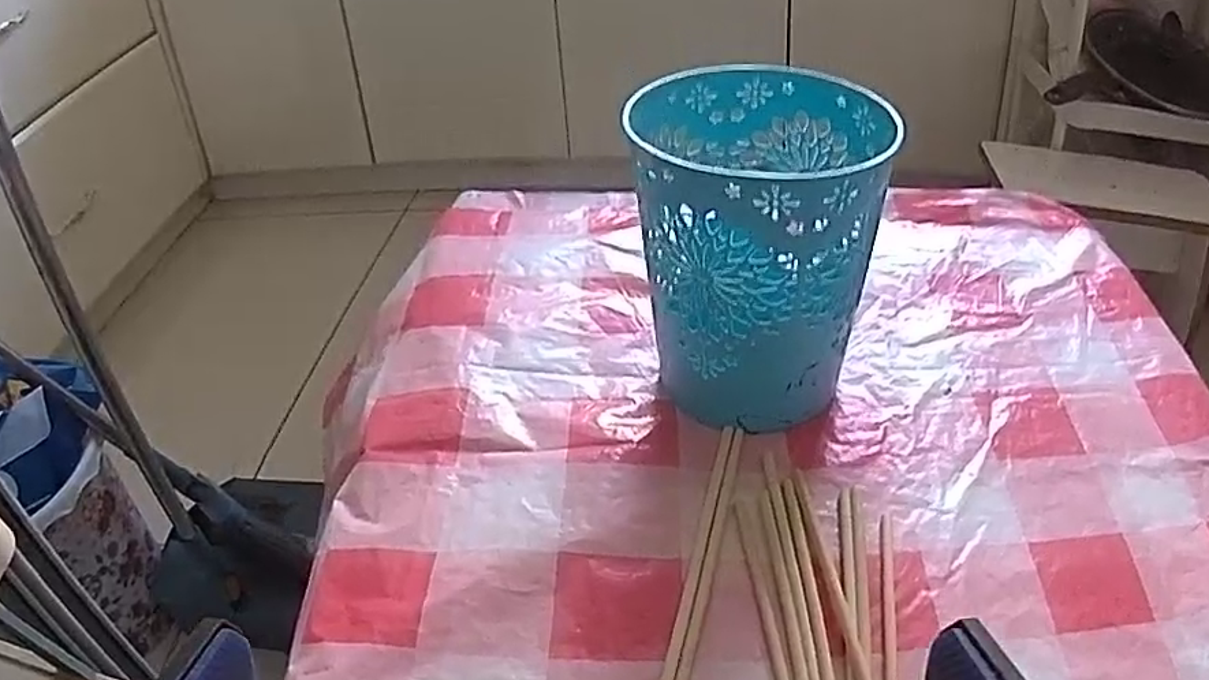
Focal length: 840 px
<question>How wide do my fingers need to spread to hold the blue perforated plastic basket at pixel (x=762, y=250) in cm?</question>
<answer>The blue perforated plastic basket at pixel (x=762, y=250): about 10.9 cm.</answer>
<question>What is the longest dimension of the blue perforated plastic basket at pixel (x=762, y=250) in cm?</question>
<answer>I make the blue perforated plastic basket at pixel (x=762, y=250) about 19.1 cm.</answer>
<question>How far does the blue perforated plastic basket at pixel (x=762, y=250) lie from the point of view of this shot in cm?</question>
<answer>Approximately 35.5 cm.</answer>
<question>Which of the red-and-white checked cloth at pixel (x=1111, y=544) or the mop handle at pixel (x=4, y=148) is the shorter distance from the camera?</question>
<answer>the red-and-white checked cloth</answer>
